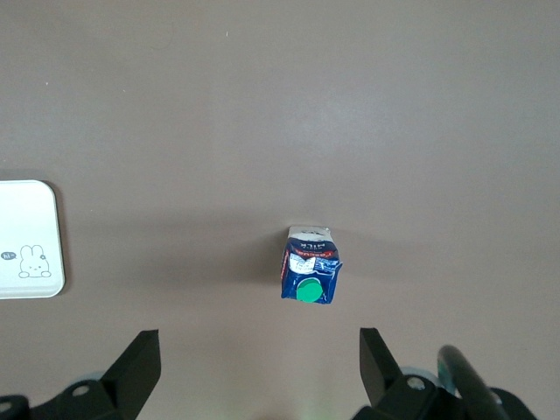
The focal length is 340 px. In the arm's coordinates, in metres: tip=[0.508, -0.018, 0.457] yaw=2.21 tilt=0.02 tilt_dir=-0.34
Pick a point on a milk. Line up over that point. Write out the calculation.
Milk: pixel (308, 271)
Going straight down, the gripper lands at: (278, 211)
Gap right in the image ~ 0.042 m
Gap up in the image ~ -0.051 m
Image right, in the arm's axes = (cos(yaw), sin(yaw)) = (cos(2.21), sin(2.21)) = (-0.597, 0.803)
Image up, in the arm's axes = (-sin(yaw), cos(yaw)) = (-0.803, -0.597)
Move = gap right * image right + gap up * image up = 0.042 * (-0.597, 0.803) + (-0.051) * (-0.803, -0.597) = (0.016, 0.064) m
Goal = tip + move = (0.508, -0.018) + (0.016, 0.064) = (0.524, 0.046) m
Length of the move = sqrt(0.016**2 + 0.064**2) = 0.066 m
Lined up to begin with (within 0.02 m)? 0.066 >= 0.02, so no
